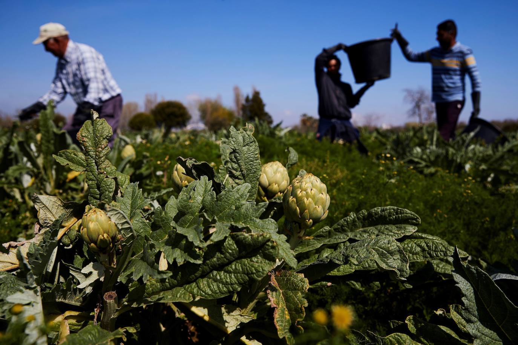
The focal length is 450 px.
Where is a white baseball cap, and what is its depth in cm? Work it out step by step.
Position in the image: (50, 32)
Edges: (32, 41), (64, 27)
Apparent span = √((64 - 32)² + (41 - 27)²) = 35 px
Physical span ≈ 24.8 cm
Distance = focal length × physical span / apparent span = 450 × 24.8 / 35 = 318.9 cm
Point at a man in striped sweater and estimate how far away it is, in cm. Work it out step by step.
Position in the image: (447, 75)
Edges: (437, 25), (454, 137)
Apparent span = √((454 - 437)² + (137 - 25)²) = 113 px
Physical span ≈ 102.4 cm
Distance = focal length × physical span / apparent span = 450 × 102.4 / 113 = 407.8 cm
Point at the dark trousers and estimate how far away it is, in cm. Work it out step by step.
Position in the image: (103, 112)
Edges: (66, 131), (121, 107)
Apparent span = √((121 - 66)² + (131 - 107)²) = 60 px
Physical span ≈ 45.0 cm
Distance = focal length × physical span / apparent span = 450 × 45.0 / 60 = 337.5 cm
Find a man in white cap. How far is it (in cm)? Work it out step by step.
Position in the image: (77, 80)
Edges: (45, 25), (110, 142)
Apparent span = √((110 - 45)² + (142 - 25)²) = 134 px
Physical span ≈ 98.3 cm
Distance = focal length × physical span / apparent span = 450 × 98.3 / 134 = 330.1 cm
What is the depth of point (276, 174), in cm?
151.1
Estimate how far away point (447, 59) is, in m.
4.092
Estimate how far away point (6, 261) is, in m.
1.365
